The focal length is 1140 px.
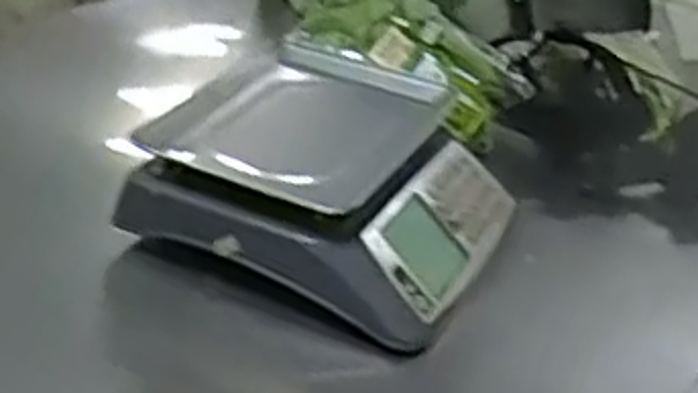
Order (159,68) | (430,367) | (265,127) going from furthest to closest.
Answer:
(159,68), (265,127), (430,367)

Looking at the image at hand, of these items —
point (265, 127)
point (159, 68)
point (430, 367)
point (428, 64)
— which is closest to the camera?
point (430, 367)

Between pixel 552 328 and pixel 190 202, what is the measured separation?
371mm

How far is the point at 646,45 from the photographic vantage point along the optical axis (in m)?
1.614

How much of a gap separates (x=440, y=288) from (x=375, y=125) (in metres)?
0.241

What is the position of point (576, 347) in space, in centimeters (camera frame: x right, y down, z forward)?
(21.4, 14.2, 107.8)

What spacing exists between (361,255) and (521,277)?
22.8cm

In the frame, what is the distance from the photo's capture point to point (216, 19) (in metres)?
1.768

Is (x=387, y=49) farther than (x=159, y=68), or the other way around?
(x=159, y=68)

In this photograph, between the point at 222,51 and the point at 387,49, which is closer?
the point at 387,49

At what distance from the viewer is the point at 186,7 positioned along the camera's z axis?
69.06 inches

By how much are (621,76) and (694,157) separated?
15.8cm

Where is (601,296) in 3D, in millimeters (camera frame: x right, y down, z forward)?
(261, 103, 1186)

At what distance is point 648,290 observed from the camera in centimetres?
120.0

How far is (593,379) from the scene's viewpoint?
102.3cm

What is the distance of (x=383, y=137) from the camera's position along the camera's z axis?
1268mm

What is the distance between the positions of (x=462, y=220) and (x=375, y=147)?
0.141 meters

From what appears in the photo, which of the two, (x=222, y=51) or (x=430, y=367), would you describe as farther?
(x=222, y=51)

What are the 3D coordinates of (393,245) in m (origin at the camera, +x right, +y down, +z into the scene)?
(0.043, 0.047, 1.094)

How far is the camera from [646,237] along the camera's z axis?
1313 mm

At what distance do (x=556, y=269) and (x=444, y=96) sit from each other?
228 millimetres

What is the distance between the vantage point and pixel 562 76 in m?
1.490

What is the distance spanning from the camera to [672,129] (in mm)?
1461
